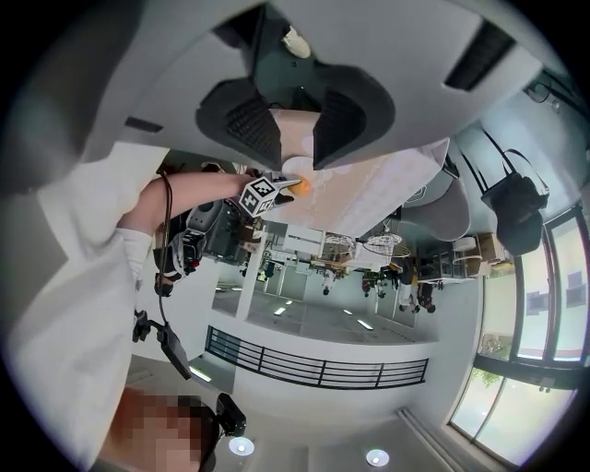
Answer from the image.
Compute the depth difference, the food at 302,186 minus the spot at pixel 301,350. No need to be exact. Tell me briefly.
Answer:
Estimated -2.1 m.
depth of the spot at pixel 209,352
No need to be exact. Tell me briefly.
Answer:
Roughly 2.8 m from the viewpoint.
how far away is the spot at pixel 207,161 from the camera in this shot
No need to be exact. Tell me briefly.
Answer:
Roughly 1.5 m from the viewpoint.
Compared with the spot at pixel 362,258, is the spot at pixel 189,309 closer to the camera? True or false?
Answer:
false
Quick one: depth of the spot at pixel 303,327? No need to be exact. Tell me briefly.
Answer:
Roughly 3.7 m from the viewpoint.
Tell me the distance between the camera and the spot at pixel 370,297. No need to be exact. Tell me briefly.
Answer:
The spot at pixel 370,297 sits about 5.1 m away.
